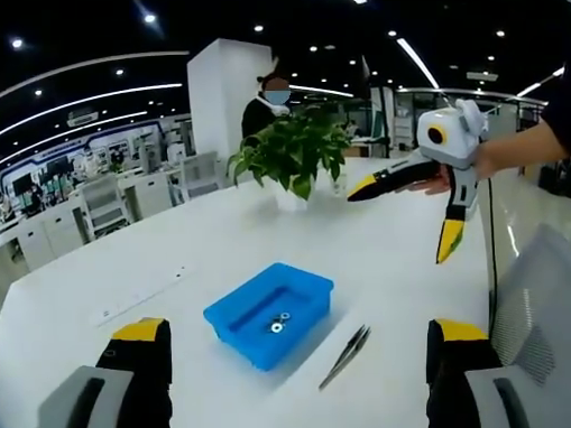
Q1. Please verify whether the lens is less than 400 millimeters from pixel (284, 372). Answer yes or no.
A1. Yes

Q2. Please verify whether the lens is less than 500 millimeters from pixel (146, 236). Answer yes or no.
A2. No

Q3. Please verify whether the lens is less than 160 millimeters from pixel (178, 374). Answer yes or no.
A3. No

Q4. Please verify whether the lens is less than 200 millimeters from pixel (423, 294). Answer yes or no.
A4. No

